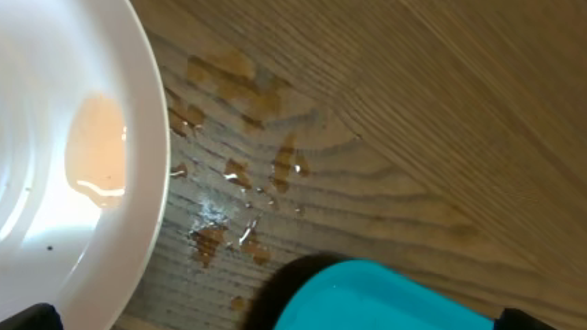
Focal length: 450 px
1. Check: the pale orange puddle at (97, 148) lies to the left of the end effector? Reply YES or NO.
YES
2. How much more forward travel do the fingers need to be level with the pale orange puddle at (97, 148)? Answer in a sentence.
The pale orange puddle at (97, 148) lies ahead of the gripper tips, along the gripper axis, by 79 mm.
